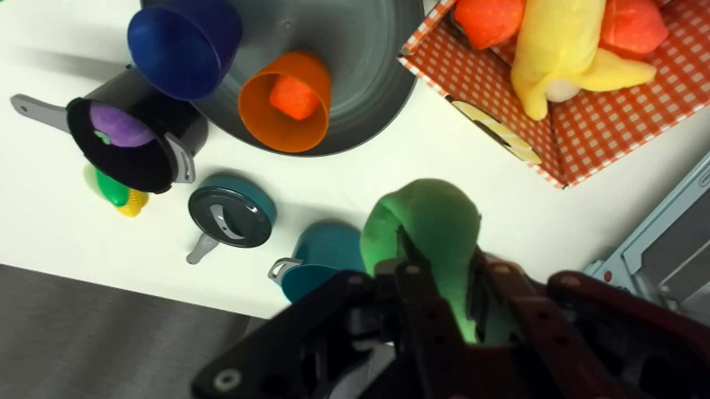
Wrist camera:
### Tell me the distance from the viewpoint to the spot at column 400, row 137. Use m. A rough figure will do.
0.45

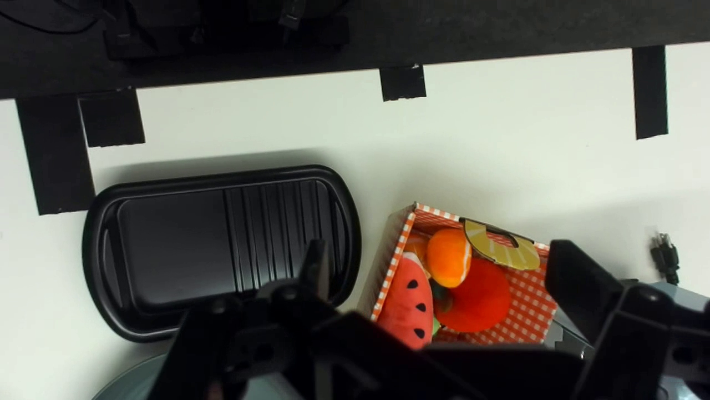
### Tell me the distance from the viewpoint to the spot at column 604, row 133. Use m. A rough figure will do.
0.50

